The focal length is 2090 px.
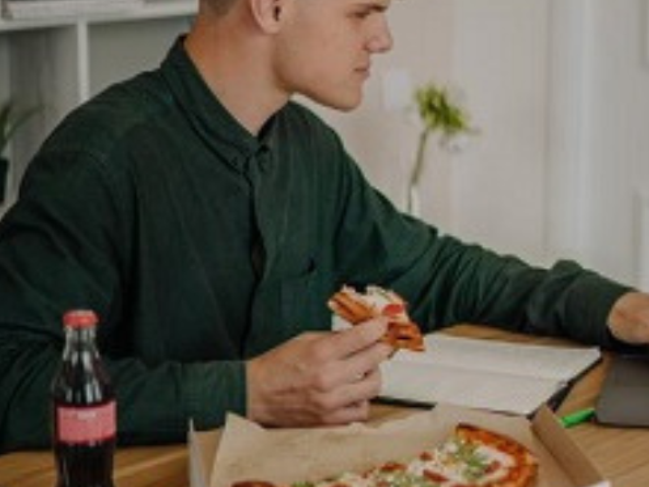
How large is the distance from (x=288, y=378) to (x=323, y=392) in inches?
1.7

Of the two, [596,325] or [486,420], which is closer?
[486,420]

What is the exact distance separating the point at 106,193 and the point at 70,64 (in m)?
1.88

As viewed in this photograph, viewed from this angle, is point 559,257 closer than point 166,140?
No

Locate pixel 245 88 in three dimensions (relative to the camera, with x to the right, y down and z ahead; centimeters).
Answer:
(-10, -19, 262)

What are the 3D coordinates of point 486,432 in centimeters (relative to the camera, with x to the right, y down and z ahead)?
(17, 19, 213)

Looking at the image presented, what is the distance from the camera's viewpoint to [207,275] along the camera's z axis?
102 inches

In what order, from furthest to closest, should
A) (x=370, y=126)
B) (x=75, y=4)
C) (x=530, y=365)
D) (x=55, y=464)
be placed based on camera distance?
(x=370, y=126)
(x=75, y=4)
(x=530, y=365)
(x=55, y=464)

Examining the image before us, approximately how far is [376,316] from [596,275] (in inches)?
23.0

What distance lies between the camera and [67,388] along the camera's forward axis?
198 centimetres

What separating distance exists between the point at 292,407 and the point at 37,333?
312 mm

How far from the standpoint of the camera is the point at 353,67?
2588mm

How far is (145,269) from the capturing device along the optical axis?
98.8 inches

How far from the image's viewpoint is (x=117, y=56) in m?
4.71

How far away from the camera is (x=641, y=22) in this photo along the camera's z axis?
182 inches

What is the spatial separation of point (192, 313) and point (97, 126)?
10.1 inches

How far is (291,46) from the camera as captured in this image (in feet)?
8.53

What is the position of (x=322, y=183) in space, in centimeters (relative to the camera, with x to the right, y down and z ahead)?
(0, -8, 282)

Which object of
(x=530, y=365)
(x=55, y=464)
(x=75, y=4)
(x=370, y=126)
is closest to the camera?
(x=55, y=464)

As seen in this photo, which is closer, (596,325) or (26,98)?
(596,325)

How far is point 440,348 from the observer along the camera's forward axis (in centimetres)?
262

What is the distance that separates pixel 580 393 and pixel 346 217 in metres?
0.50

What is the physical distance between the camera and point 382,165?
4.96 m
